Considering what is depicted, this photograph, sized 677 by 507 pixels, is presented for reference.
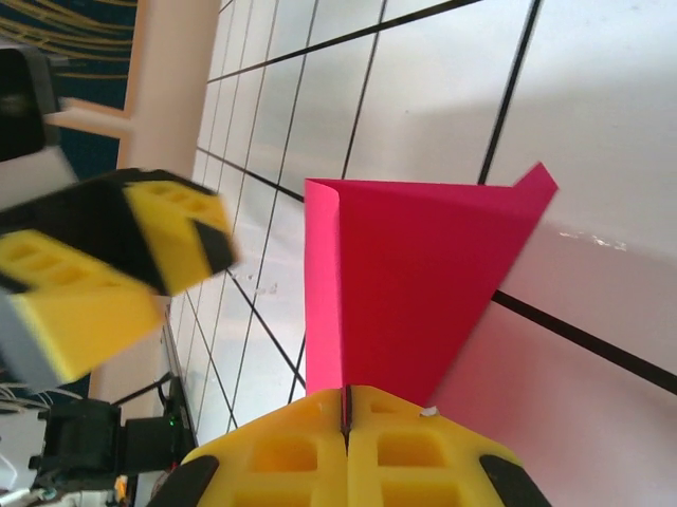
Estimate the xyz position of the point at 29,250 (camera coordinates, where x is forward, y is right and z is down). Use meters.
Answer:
(0.145, -0.108, -0.003)

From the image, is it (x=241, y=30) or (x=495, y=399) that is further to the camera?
(x=241, y=30)

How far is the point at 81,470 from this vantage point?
1.386ft

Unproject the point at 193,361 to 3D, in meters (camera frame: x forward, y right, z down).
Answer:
(0.524, -0.183, 0.131)

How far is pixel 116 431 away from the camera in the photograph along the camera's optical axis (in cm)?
46.0

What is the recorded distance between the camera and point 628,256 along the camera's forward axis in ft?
0.331

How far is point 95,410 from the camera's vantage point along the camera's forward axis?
455mm

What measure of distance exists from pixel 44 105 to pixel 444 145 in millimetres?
164

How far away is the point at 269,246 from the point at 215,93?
36.0cm

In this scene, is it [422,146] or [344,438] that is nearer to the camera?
[344,438]

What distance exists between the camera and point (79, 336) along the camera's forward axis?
0.435ft

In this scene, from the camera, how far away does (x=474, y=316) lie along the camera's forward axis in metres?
0.135

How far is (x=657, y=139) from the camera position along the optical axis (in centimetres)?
9.8

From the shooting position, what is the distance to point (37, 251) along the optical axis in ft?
0.472

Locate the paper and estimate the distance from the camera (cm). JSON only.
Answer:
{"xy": [423, 275], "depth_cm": 12.2}

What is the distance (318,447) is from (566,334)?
8.0 cm

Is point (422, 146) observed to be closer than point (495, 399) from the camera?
No

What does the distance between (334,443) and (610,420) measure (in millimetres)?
76
